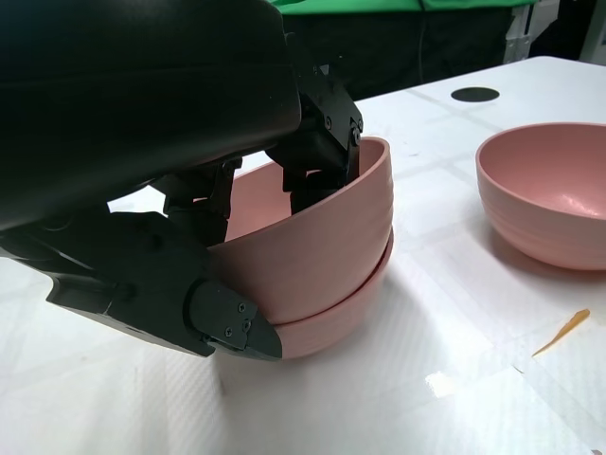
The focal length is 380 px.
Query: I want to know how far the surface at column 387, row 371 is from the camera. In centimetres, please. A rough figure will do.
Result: 19 centimetres
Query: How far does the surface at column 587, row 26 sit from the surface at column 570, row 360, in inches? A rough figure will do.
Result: 54 inches
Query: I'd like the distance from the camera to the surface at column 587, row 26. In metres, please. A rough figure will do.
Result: 1.13 metres
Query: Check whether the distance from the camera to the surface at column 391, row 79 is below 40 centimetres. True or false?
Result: false
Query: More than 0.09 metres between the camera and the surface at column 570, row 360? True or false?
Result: true
